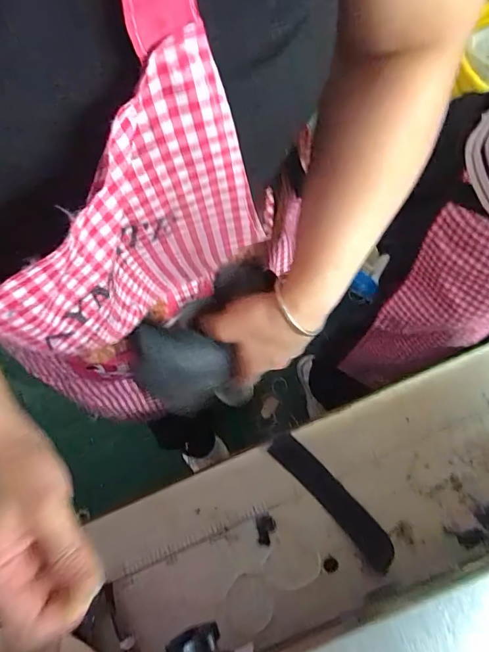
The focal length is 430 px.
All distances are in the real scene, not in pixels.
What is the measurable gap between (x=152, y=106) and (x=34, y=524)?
0.238m

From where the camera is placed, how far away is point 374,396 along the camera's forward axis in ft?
1.732

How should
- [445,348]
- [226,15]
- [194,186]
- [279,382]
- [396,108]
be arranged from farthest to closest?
[279,382] > [445,348] > [396,108] > [194,186] > [226,15]

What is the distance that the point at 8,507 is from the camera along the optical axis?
0.829 ft

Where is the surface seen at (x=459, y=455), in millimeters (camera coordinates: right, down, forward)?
(249, 150, 497)

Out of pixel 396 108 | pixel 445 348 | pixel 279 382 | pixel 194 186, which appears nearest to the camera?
pixel 194 186

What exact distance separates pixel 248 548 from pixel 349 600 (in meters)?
0.117

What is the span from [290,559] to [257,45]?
18.47 inches

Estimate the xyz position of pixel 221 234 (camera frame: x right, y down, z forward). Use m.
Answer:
(-0.015, -0.058, 0.272)

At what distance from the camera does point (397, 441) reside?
1.667 feet

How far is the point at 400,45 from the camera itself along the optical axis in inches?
10.24

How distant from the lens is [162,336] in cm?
35.2

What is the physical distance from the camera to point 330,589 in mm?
453

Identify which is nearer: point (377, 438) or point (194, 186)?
point (194, 186)

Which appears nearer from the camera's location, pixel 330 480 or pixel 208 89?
pixel 208 89

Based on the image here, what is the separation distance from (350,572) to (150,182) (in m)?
0.445

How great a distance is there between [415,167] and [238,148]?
0.163 meters

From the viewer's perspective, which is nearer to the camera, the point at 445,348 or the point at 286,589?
the point at 286,589

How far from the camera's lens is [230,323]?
366 millimetres

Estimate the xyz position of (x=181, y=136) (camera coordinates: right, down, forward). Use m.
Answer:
(-0.028, -0.085, 0.193)

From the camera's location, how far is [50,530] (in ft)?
0.834

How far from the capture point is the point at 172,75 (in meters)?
0.171

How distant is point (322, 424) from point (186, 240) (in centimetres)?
32.7
